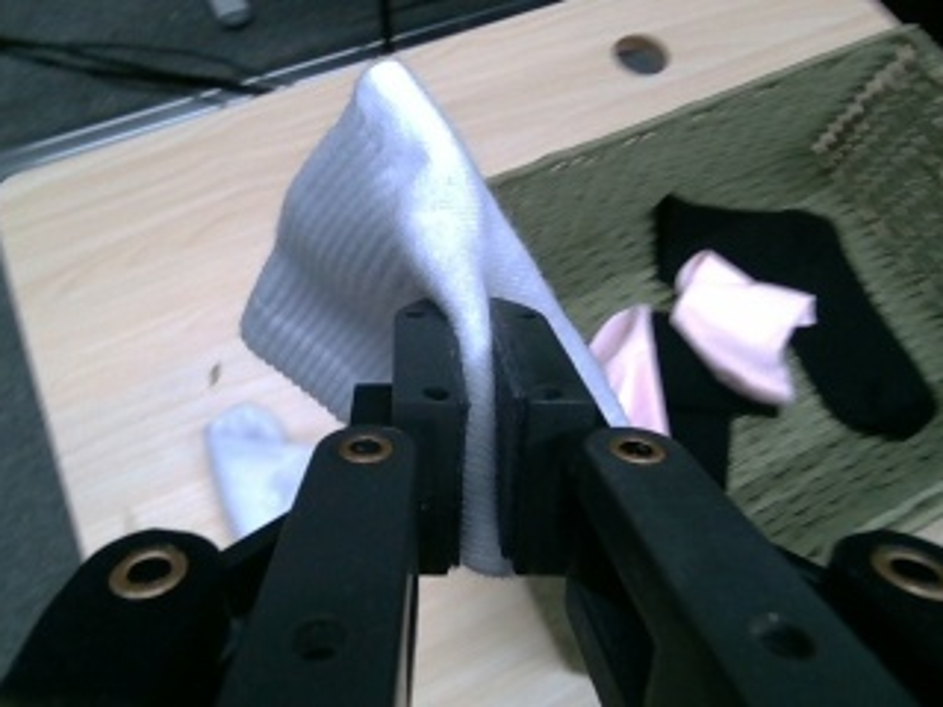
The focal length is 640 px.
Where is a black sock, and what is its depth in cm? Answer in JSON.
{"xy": [779, 243], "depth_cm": 48.2}
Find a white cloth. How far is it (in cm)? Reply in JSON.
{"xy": [735, 316], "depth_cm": 44.7}
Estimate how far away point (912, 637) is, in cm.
5.4
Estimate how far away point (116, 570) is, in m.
0.06
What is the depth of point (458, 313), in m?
0.10
